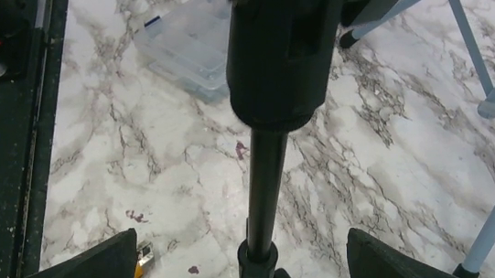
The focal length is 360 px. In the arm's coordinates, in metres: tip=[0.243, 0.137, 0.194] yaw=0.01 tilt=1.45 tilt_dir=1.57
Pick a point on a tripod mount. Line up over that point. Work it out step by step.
Tripod mount: at (286, 12)
Spot straight below the gripper: (240, 239)
Gap right in the picture ≈ 0.007 m
Gap up in the picture ≈ -0.008 m (as if seen from straight overhead; perspective puts the point's pixel above the landing spot)
Picture right, in the arm's axes = (cos(yaw), sin(yaw)) = (cos(0.01), sin(0.01)) = (1.000, 0.010)
Picture up, in the arm's axes = (-sin(yaw), cos(yaw)) = (-0.010, 1.000)
Move = gap right × picture right + gap up × picture up = 0.007 × (1.000, 0.010) + (-0.008) × (-0.010, 1.000) = (0.007, -0.008) m
Goal = tip + move = (0.243, 0.137) + (0.007, -0.008) = (0.250, 0.129) m
Distance to move = √(0.007² + (-0.008)²) = 0.011 m
Lined up to begin with (within 0.02 m)? 0.011 < 0.02, so yes
